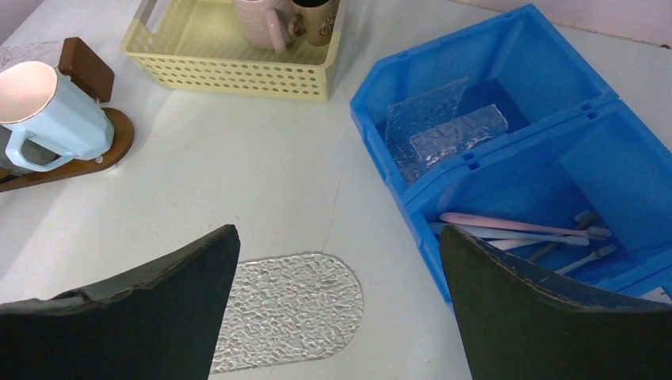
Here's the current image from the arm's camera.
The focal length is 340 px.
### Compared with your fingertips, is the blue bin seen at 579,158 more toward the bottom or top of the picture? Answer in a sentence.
The blue bin seen at 579,158 is closer to the top edge than the fingertips.

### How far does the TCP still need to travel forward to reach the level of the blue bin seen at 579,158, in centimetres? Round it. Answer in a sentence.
To be level with the blue bin seen at 579,158, the gripper must still advance 20 cm.

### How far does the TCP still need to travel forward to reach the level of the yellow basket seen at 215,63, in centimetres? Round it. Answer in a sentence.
To be level with the yellow basket seen at 215,63, the gripper must still advance 33 cm.

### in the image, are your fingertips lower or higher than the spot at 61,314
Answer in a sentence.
The fingertips are higher in the image.

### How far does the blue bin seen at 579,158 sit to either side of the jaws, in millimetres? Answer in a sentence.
Measured left/right from the fingertips, the blue bin seen at 579,158 sits 287 mm right.

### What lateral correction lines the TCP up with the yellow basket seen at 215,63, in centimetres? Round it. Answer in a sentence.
The off-center distance of the yellow basket seen at 215,63 from the gripper centerline is 16 cm left.

